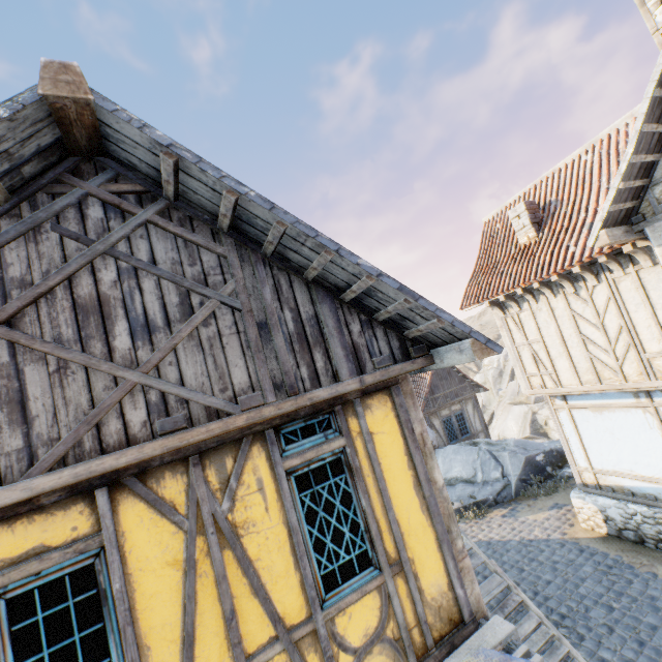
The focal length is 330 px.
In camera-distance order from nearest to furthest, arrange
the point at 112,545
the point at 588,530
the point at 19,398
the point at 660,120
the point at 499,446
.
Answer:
the point at 19,398 < the point at 112,545 < the point at 660,120 < the point at 588,530 < the point at 499,446

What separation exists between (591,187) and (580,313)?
10.3 feet

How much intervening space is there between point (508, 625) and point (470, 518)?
9283mm

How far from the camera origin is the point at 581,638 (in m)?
6.35

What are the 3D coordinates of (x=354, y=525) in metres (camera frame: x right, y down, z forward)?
(0.24, 2.05, 3.48)

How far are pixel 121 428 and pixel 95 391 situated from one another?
1.20 ft

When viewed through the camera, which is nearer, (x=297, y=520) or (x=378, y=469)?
(x=297, y=520)

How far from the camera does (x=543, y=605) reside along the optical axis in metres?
7.32

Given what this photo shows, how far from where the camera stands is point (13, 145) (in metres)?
2.47

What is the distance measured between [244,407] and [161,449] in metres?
0.73

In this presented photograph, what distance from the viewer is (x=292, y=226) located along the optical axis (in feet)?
9.91

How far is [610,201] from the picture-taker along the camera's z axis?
17.7ft

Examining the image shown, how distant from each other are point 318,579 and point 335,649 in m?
0.62

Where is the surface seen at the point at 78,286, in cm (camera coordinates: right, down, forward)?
(-214, -38, 280)

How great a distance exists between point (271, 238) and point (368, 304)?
4.23ft

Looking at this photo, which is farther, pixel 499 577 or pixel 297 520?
pixel 499 577

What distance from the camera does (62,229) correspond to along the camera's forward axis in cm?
285

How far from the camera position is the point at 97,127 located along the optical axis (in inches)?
110

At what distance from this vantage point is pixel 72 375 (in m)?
2.63

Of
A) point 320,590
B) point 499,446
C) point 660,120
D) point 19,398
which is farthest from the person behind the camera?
point 499,446

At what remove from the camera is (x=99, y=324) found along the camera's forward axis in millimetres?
2791

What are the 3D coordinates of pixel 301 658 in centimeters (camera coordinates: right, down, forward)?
(-27, 296, 299)
